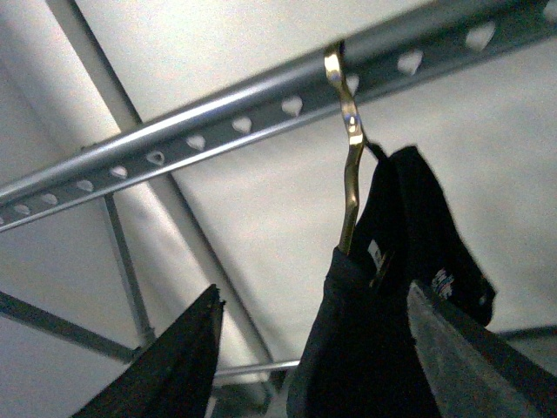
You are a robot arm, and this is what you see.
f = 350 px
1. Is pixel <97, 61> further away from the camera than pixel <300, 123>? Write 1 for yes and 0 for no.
1
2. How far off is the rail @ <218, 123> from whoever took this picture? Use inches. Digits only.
12.3
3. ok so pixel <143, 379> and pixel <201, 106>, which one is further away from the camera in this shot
pixel <201, 106>
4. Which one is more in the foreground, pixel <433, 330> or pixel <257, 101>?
pixel <433, 330>
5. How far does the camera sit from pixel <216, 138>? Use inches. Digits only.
12.9
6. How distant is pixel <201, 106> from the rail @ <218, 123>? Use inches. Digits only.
0.8
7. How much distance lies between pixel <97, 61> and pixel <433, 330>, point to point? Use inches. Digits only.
39.7
